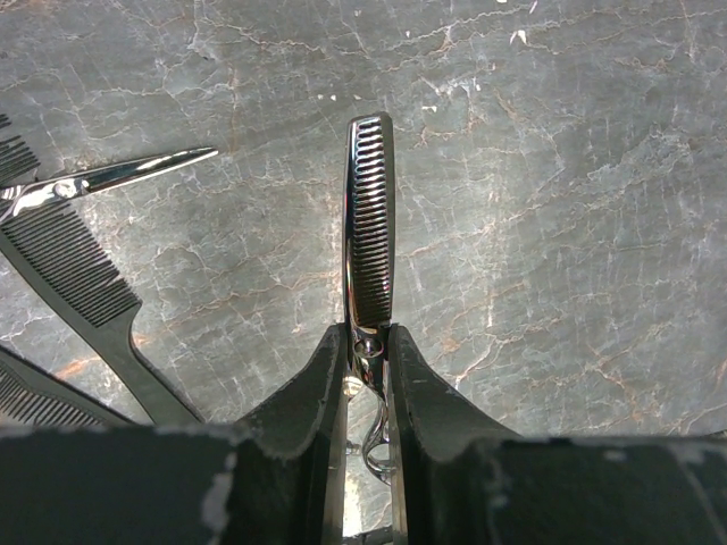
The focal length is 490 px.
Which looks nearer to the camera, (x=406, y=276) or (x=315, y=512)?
(x=315, y=512)

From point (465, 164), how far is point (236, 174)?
136mm

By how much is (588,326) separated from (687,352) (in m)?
0.12

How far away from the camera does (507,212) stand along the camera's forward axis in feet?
1.05

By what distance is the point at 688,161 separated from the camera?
362 mm

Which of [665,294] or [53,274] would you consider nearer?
[53,274]

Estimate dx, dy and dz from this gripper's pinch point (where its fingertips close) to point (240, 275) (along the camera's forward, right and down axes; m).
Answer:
(0.123, -0.069, -0.017)

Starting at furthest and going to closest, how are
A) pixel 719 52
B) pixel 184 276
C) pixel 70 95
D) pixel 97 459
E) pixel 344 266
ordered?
1. pixel 719 52
2. pixel 184 276
3. pixel 70 95
4. pixel 344 266
5. pixel 97 459

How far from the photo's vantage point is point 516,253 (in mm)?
330

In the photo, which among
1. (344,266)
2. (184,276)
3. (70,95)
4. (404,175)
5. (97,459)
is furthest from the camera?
(404,175)

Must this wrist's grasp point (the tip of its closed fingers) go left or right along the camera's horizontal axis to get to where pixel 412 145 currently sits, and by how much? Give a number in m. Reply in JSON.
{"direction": "right", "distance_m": 0.027}

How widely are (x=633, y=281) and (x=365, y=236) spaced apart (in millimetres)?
325

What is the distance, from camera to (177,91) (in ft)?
0.79

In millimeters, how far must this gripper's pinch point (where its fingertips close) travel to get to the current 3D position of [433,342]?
184

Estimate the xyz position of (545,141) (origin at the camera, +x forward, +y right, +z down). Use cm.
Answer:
(31.6, 11.8, -8.5)

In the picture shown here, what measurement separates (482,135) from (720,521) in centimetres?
29.2

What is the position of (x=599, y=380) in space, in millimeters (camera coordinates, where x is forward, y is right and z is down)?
(387, 189, 87)

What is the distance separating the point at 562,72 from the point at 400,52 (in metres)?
0.11

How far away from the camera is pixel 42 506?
31 millimetres

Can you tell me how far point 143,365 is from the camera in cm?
26.5

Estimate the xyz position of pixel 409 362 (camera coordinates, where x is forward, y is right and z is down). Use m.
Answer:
(0.108, 0.010, 0.020)

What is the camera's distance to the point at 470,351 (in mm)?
337

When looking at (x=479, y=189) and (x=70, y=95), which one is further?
(x=479, y=189)

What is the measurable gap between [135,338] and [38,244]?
0.07 meters

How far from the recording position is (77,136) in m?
0.23

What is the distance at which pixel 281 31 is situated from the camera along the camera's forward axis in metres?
0.25

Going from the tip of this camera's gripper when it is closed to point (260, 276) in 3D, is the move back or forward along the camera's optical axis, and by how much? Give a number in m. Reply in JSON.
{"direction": "forward", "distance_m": 0.127}
